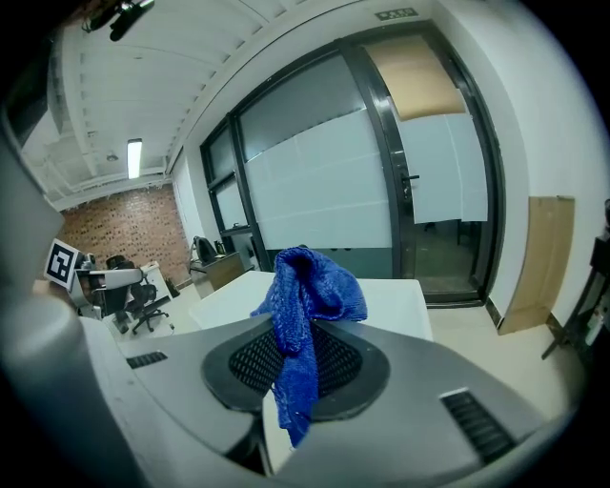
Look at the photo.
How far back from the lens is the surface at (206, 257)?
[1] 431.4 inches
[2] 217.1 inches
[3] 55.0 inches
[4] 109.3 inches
3
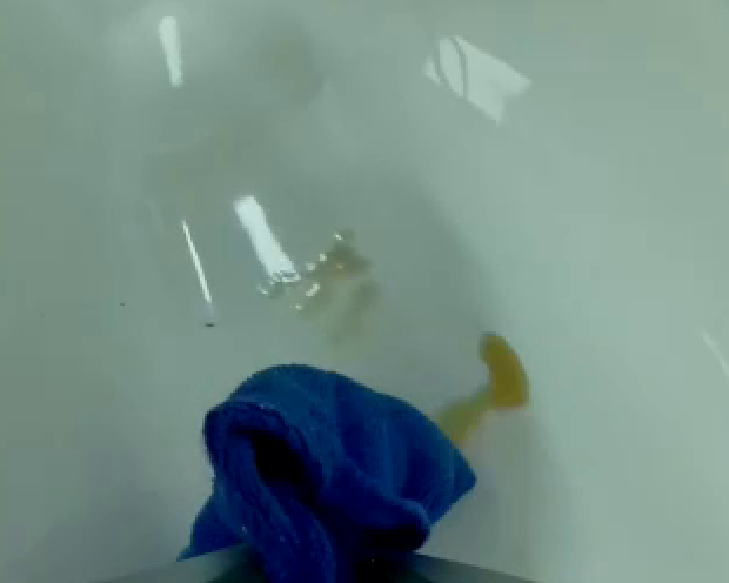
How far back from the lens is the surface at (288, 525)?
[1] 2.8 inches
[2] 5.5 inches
1
